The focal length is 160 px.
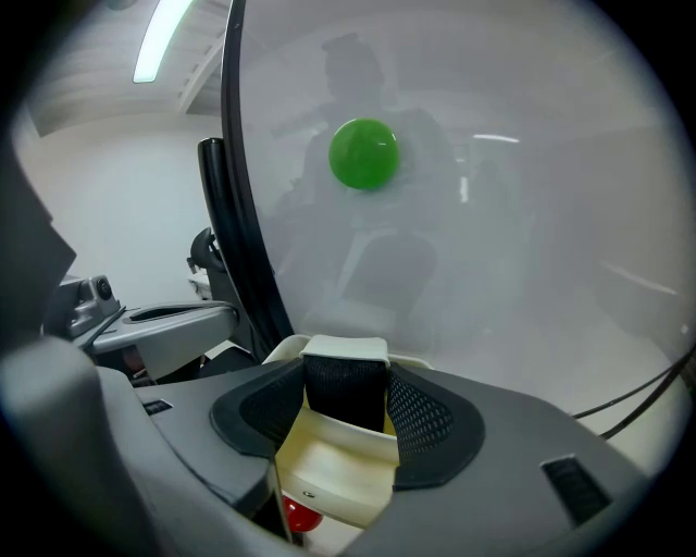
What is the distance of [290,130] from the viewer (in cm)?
8.6

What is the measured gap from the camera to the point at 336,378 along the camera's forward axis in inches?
3.60

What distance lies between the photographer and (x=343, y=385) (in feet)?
0.297

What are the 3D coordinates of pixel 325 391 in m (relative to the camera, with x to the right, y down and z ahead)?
(-0.014, 0.073, 0.092)

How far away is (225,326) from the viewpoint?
0.339 ft

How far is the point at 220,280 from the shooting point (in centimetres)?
59.4

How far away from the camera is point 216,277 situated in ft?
1.963

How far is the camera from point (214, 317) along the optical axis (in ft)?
0.308

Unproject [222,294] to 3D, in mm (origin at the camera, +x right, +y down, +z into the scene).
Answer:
(-544, 75, 608)

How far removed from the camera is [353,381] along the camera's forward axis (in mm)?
90

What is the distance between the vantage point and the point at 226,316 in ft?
0.343
